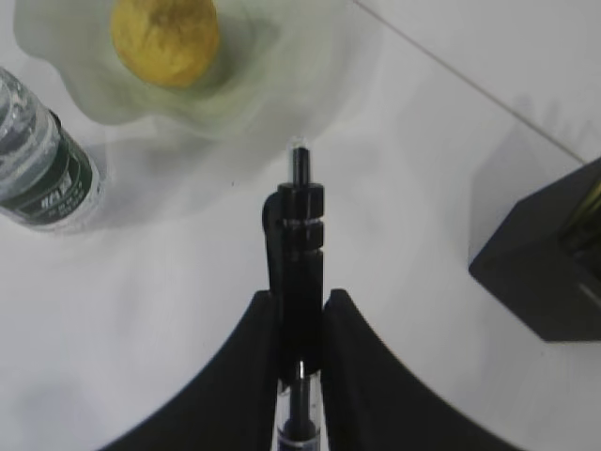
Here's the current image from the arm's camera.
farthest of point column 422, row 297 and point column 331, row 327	Point column 422, row 297
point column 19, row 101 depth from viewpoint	216 millimetres
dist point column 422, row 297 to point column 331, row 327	244 millimetres
